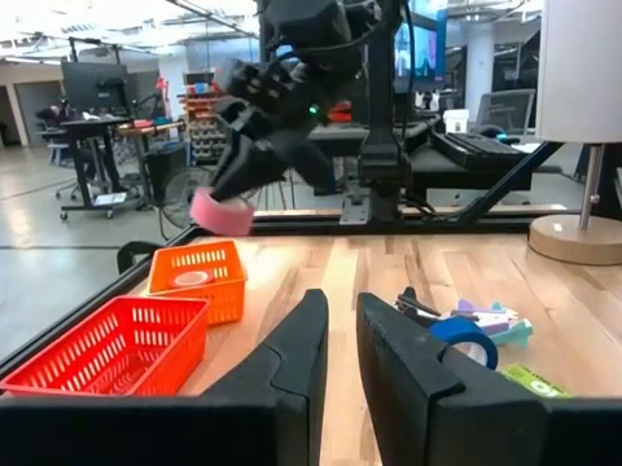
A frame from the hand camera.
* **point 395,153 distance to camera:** 70.8 cm
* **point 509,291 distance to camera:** 58.3 cm
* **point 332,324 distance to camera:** 53.0 cm
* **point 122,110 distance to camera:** 380.5 cm
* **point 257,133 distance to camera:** 38.7 cm
